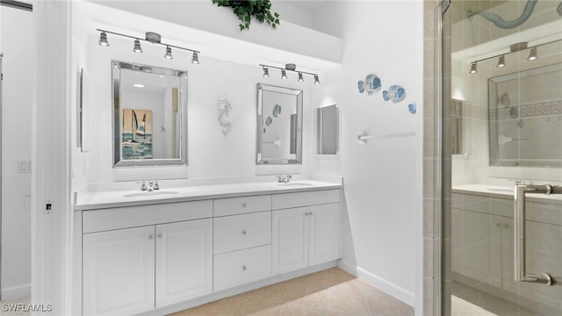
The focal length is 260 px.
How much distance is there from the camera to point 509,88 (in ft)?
3.73

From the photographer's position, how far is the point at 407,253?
7.44 feet

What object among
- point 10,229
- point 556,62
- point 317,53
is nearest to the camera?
point 556,62

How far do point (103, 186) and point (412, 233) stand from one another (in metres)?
2.70

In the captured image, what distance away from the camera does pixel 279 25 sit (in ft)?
8.26

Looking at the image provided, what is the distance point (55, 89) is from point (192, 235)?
1305 millimetres

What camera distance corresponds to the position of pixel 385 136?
2.45 metres

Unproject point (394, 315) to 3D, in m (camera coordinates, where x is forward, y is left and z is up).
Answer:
(2.07, -0.90, -1.24)

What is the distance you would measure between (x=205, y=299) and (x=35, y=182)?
1.47 m

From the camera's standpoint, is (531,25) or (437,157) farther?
(437,157)

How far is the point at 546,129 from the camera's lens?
1.06 metres

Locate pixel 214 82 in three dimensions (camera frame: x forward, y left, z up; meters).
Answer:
(2.82, 0.71, 0.81)

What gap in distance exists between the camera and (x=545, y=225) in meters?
1.04

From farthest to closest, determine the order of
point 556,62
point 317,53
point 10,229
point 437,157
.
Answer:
point 317,53, point 10,229, point 437,157, point 556,62

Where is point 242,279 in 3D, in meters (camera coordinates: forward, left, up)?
(2.31, 0.34, -1.07)

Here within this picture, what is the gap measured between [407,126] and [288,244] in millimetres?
1531

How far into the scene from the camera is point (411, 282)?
7.30ft

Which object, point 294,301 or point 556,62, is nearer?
point 556,62

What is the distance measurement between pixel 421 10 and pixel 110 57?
8.07ft

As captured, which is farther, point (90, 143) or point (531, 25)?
point (90, 143)

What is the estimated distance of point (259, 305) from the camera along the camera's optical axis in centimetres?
220

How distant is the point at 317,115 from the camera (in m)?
3.35

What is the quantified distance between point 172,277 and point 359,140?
2.07 m
